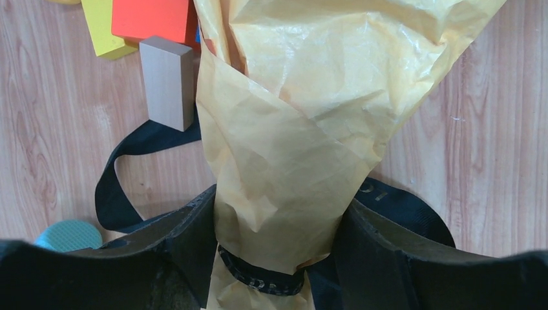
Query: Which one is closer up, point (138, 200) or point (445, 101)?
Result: point (445, 101)
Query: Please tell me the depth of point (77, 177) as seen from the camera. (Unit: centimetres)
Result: 21.7
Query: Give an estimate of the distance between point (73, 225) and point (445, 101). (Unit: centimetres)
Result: 25.3
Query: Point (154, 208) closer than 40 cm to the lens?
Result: yes
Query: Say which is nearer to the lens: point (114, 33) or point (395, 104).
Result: point (395, 104)
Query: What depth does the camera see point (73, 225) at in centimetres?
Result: 19.8
